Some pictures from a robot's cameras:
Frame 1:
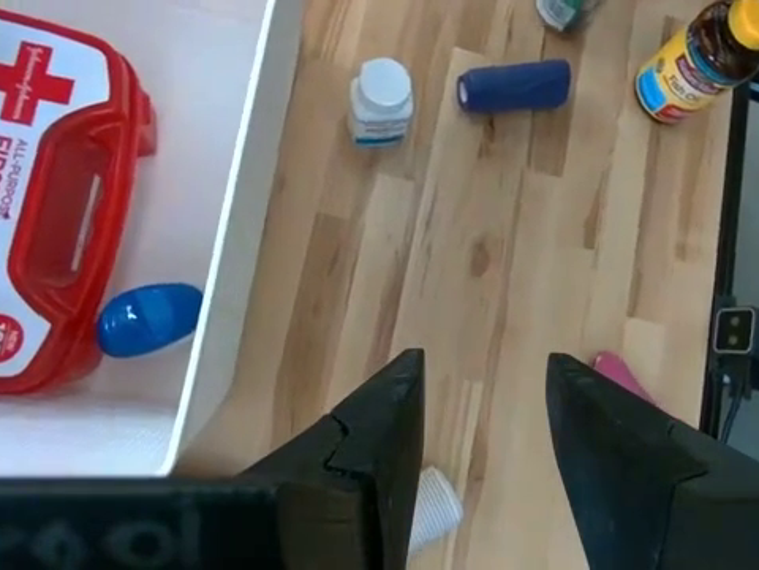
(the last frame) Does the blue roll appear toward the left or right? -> right
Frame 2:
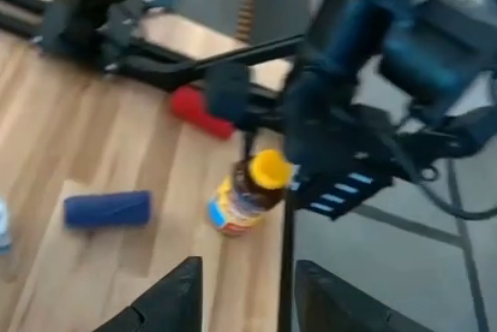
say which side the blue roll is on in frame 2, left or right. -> left
